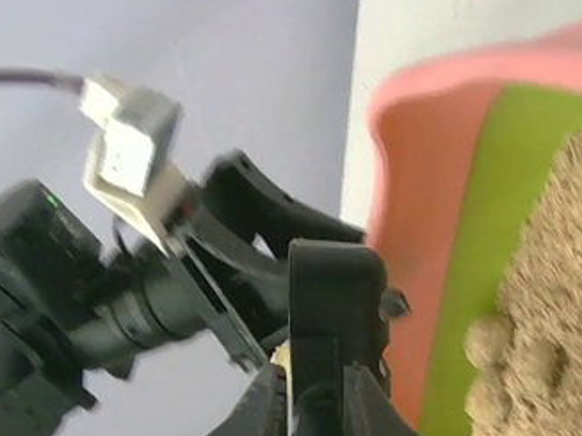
Query: What distance separates the point at (308, 155) from the point at (121, 130) in centimetres?
Result: Approx. 56.9 centimeters
Query: What distance separates the point at (100, 385) from the point at (194, 64) in centimetres?
Result: Approx. 40.6 centimeters
Query: What distance separates the point at (111, 84) from the point at (129, 410) in centimetres?
Result: Approx. 58.7 centimeters
Query: Check whether the point at (194, 64) lies at a greater depth than the point at (111, 84). Reply YES or NO.
Result: YES
